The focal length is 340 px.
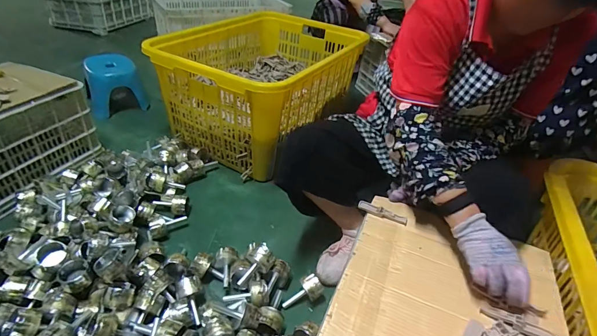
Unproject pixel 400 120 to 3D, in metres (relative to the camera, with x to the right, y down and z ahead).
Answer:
(0.205, -0.098, 0.688)

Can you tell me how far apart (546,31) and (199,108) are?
1.01 meters

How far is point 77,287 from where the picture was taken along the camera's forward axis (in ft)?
2.52

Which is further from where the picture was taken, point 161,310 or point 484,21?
point 161,310

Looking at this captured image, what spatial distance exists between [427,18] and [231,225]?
767 mm

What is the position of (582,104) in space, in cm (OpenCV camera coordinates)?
(85.7, -19.5, 104.0)

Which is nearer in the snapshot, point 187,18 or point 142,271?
point 142,271

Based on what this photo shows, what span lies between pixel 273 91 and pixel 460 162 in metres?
0.55

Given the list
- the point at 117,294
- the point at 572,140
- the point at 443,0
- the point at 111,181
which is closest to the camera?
the point at 443,0

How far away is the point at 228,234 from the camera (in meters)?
1.03

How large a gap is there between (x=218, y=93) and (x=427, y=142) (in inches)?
28.10

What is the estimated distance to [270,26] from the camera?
1.77m

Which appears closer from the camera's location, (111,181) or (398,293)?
(398,293)

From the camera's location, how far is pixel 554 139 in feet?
3.58

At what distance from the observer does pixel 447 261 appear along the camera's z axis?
0.64m

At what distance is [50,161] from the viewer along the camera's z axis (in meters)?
1.10

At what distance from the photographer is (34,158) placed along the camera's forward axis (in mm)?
1055

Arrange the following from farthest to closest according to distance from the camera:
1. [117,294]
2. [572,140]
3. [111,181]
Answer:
[572,140] > [111,181] > [117,294]

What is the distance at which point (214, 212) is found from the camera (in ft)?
3.56

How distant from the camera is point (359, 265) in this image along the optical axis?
1.992ft

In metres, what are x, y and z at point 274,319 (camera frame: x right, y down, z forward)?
(-0.053, 0.334, 0.755)

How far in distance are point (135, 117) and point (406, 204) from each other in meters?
1.42

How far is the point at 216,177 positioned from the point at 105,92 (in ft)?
2.40
